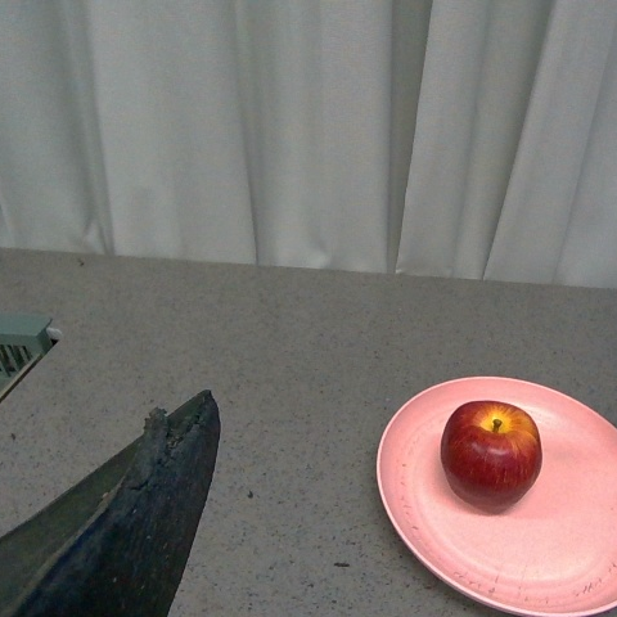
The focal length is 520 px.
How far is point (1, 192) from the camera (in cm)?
67.8
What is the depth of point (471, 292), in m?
0.704
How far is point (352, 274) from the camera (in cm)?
72.4
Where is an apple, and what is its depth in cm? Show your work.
Location: (491, 444)
Opposite edges: (491, 401), (491, 509)
Size in pixels = 509 − 401 = 108 px
True size ≈ 8.1 cm
Depth = focal length × true size ÷ size in pixels = 520 × 8.1 ÷ 108 = 39.0 cm
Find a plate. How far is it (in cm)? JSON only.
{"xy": [577, 546], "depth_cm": 38.4}
